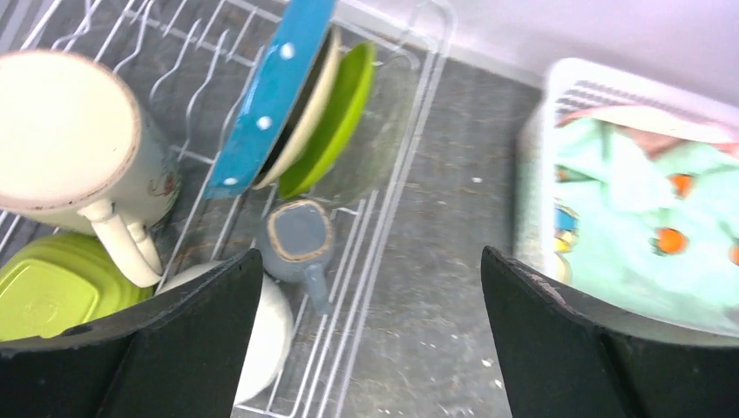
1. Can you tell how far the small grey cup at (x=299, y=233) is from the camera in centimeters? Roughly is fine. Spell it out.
Twenty-six centimetres
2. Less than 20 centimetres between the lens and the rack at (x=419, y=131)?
No
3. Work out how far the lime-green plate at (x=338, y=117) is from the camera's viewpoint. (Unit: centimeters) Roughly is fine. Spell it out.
Twenty-seven centimetres
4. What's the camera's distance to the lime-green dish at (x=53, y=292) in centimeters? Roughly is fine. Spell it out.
Twenty-five centimetres
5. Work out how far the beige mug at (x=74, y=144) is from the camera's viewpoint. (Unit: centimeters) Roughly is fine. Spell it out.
Twenty-two centimetres
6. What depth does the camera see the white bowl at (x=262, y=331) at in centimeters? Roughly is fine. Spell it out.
Twenty-eight centimetres
